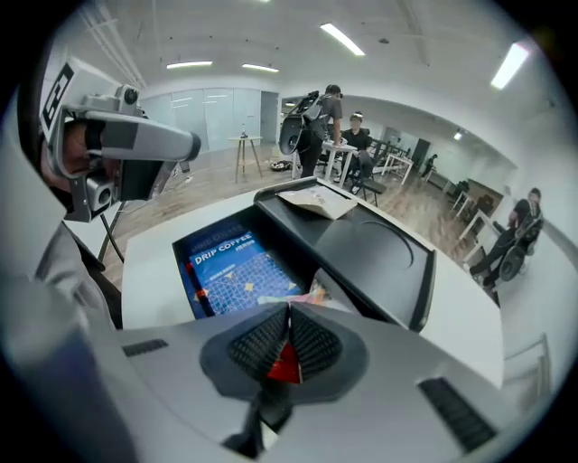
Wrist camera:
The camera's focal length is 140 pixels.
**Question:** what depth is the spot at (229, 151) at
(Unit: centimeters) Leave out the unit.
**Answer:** 401.3

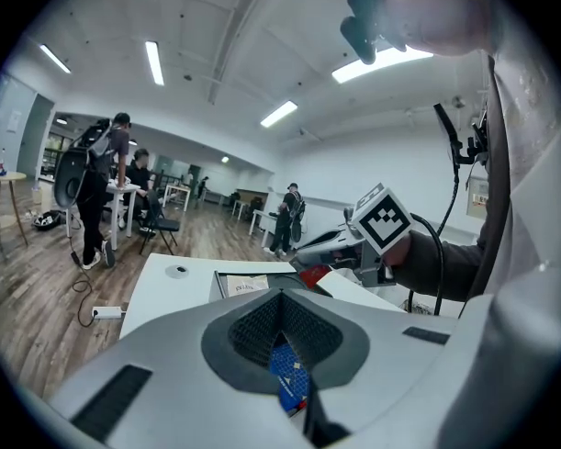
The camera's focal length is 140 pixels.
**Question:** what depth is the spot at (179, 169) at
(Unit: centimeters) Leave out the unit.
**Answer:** 428.4

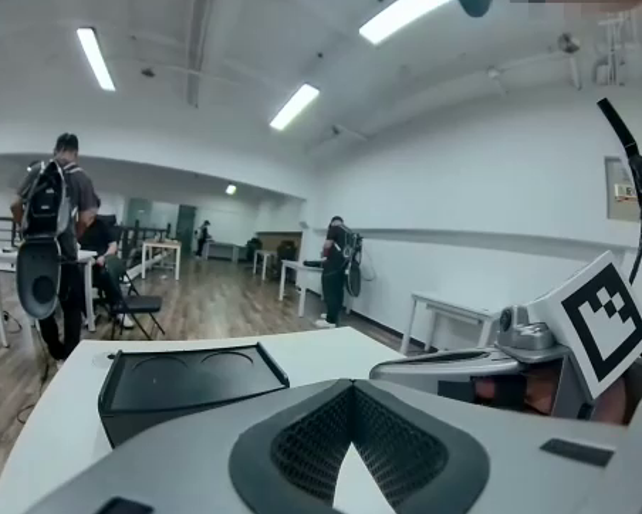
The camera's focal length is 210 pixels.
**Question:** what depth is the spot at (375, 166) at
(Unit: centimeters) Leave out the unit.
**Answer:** 321.9

